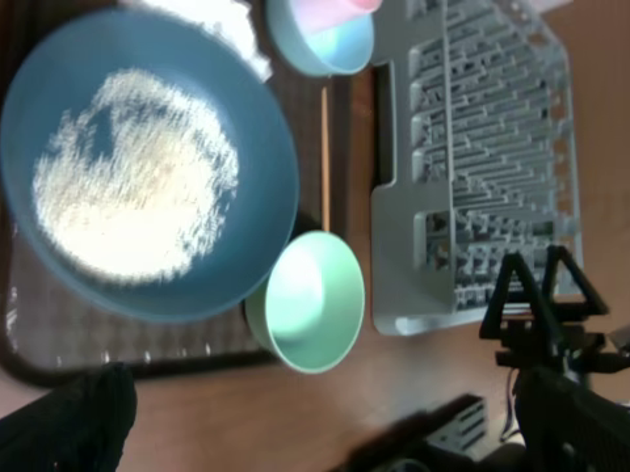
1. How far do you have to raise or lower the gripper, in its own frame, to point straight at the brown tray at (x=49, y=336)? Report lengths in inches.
Down by 3.8in
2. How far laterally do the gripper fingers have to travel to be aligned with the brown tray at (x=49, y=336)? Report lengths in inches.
Left by 6.6in
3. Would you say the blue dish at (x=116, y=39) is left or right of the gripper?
Left
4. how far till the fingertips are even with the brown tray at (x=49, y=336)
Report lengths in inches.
Approx. 5.3in
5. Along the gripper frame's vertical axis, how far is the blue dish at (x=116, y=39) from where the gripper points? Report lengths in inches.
Up by 2.6in
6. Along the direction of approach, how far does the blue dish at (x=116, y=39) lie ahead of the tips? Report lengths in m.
Approx. 0.233m
